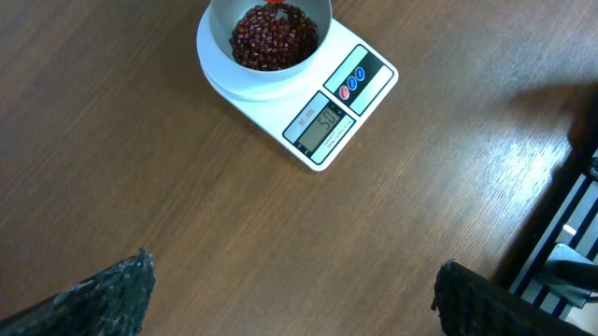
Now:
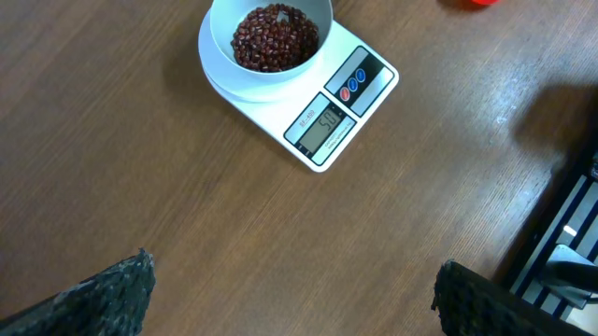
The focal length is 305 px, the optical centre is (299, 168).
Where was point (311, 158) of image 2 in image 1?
[310, 157]
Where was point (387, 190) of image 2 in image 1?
[386, 189]
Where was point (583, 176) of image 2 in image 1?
[582, 175]
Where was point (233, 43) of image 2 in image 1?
[231, 41]
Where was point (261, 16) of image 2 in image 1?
[259, 14]
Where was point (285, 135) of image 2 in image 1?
[284, 134]
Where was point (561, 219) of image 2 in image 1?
[560, 218]
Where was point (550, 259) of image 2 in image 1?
[550, 258]
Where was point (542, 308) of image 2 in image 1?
[541, 307]
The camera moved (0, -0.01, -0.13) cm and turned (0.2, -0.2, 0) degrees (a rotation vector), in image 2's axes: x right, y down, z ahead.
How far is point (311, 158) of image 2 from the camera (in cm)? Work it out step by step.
Same point in image 1: (310, 157)
Lens distortion: small
Without the rotation = (310, 157) rotated by (-0.2, 0.2, 0) degrees = (311, 158)
Shift in x = 311 - 311 = 0 px, too small to triangulate
Estimated depth: about 34.0 cm
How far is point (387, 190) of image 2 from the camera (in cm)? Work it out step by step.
Same point in image 1: (386, 189)
Lens distortion: small
Without the rotation = (386, 189) rotated by (-0.2, 0.2, 0) degrees = (387, 190)
Shift in x = 387 - 387 = 0 px, too small to triangulate
Estimated depth: about 34.8 cm
